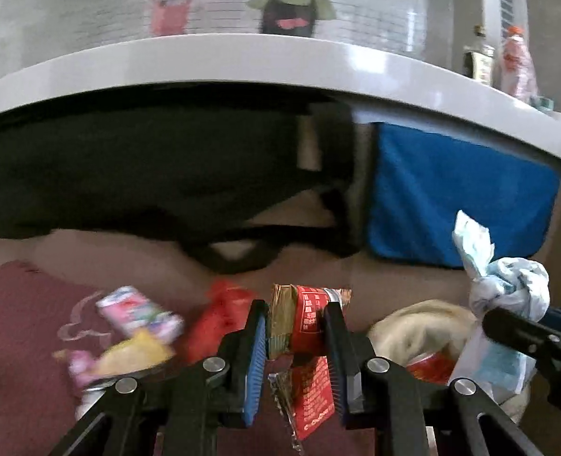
- Find the distance between the spot at pixel <152, 226> and the camera. Answer in m.
- ~0.316 m
- Quick one: depth of the spot at pixel <208, 150>? Answer in m.
- ~0.289 m
- In this image, which is closer: the spot at pixel <283, 84> or the red wrapper at <310, 356>?
- the red wrapper at <310, 356>
- The spot at pixel <94, 373> further away than the spot at pixel <312, 4>?
- no
